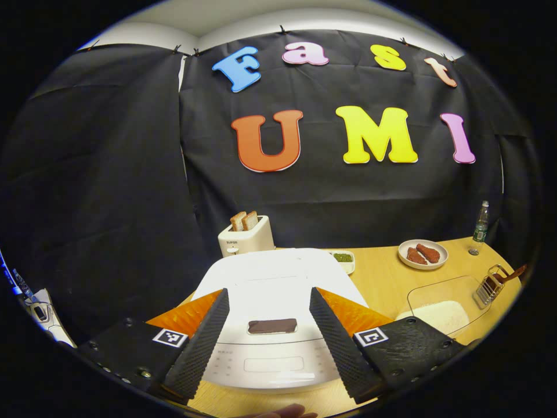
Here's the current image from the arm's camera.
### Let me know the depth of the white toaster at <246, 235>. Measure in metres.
Approx. 0.539 metres.

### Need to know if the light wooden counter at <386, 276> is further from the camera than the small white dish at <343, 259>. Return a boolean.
False

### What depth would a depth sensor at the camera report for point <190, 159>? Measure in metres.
Approx. 0.802 metres.

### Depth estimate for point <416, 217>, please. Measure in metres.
Approx. 0.703 metres.

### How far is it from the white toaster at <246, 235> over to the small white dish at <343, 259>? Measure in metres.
Approx. 0.354 metres.

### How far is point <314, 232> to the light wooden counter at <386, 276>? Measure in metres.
Approx. 0.407 metres.

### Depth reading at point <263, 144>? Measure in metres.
Approx. 0.778 metres.

